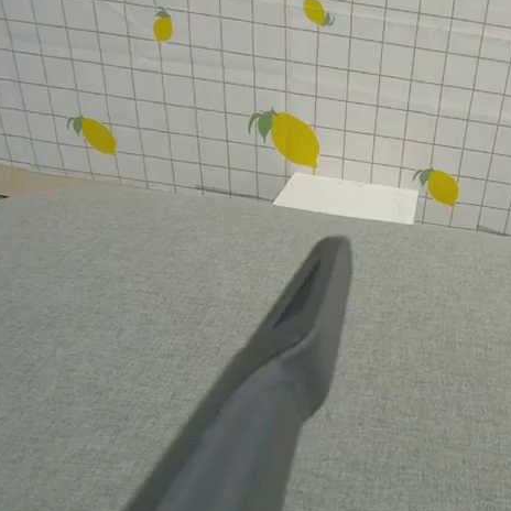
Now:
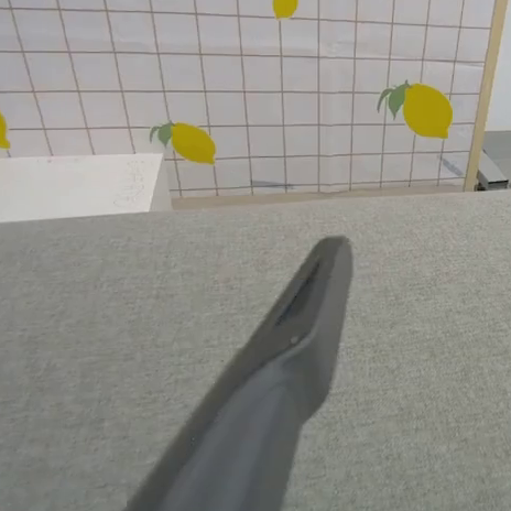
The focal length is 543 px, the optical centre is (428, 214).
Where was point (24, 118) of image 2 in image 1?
[332, 148]
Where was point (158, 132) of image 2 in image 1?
[420, 174]
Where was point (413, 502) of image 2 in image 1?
out of view
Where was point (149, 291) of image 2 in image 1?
[504, 278]
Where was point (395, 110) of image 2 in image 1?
out of view
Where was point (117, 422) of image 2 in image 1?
[510, 342]
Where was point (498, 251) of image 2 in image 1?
out of view
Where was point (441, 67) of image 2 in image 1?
out of view
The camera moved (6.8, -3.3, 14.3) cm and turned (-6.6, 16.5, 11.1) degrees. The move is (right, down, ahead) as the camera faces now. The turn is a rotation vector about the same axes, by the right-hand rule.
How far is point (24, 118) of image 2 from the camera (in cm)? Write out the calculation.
Same point in image 1: (332, 148)
Lens distortion: too large to triangulate
Depth ≈ 68.5 cm
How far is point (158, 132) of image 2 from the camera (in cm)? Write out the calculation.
Same point in image 1: (420, 174)
Lens distortion: small
Corrected for the turn = (420, 174) rotated by (6.6, -16.5, -11.1) degrees = (243, 125)
Disparity in x = 243 − 158 = 85 px
Pixels from centre = 243 − 428 = -185 px
Depth = (focal length × move right − pixels from centre × move ahead) / disparity = (543 × 6.8 − (-185) × 14.3) / 85 = (3692.4 − (-2645.5)) / 85 = 6337.9 / 85 = 74.6 cm
